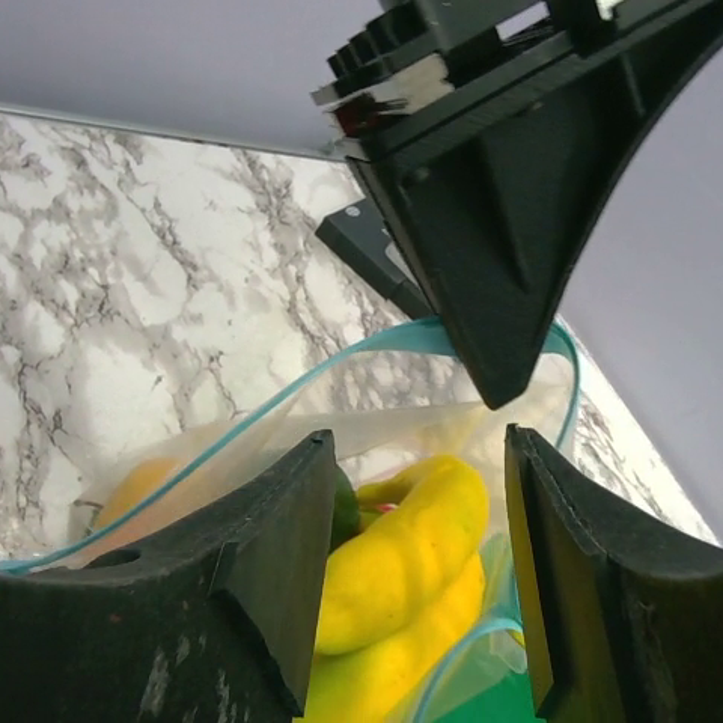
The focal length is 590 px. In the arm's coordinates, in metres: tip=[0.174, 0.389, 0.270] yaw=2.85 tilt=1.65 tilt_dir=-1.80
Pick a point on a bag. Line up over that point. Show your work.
Bag: at (404, 387)
Spot straight below the gripper: (160, 706)
Error right in the image ≈ 0.123 m
Error up in the image ≈ 0.283 m
Image right, in the arm's axes = (cos(yaw), sin(yaw)) = (cos(2.85), sin(2.85)) = (-0.958, 0.287)
Image up, in the arm's axes = (-sin(yaw), cos(yaw)) = (-0.287, -0.958)
Move = error right * image right + error up * image up = 0.123 * (-0.958, 0.287) + 0.283 * (-0.287, -0.958) = (-0.199, -0.236) m
Goal = tip + move = (0.174, 0.389) + (-0.199, -0.236) = (-0.025, 0.153) m
Length of the move = sqrt((-0.199)^2 + (-0.236)^2) = 0.309 m
Lined up before moving (within 0.02 m)? 0.309 >= 0.02, so no
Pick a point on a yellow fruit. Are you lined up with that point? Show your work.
Yellow fruit: at (384, 576)
Spot straight below the gripper: (160, 706)
Error right in the image ≈ 0.016 m
Error up in the image ≈ -0.012 m (as if seen from straight overhead; perspective puts the point's pixel above the landing spot)
Image right, in the arm's axes = (cos(yaw), sin(yaw)) = (cos(2.85), sin(2.85)) = (-0.958, 0.287)
Image up, in the arm's axes = (-sin(yaw), cos(yaw)) = (-0.287, -0.958)
Move = error right * image right + error up * image up = 0.016 * (-0.958, 0.287) + (-0.012) * (-0.287, -0.958) = (-0.012, 0.016) m
Goal = tip + move = (0.174, 0.389) + (-0.012, 0.016) = (0.162, 0.405) m
Length of the move = sqrt((-0.012)^2 + 0.016^2) = 0.02000 m
Lined up (within 0.02 m)? 0.02000 >= 0.02, so no
